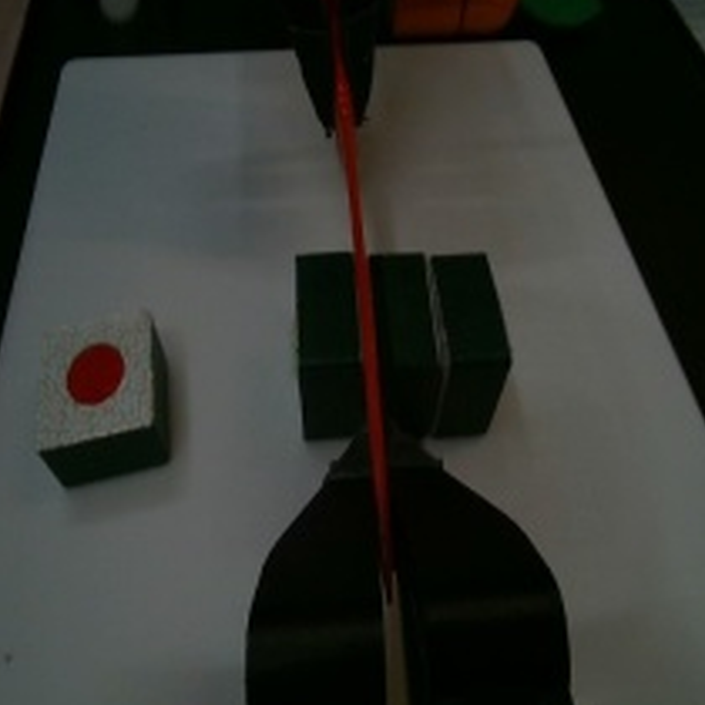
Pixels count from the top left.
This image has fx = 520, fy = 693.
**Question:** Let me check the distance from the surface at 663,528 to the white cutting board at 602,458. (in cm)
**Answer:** 2.9 cm

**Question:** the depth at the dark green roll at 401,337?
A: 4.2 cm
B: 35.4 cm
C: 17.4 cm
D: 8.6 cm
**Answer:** C: 17.4 cm

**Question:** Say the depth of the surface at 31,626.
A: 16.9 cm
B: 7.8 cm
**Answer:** A: 16.9 cm

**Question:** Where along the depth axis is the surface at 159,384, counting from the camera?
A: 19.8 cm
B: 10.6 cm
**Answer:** A: 19.8 cm

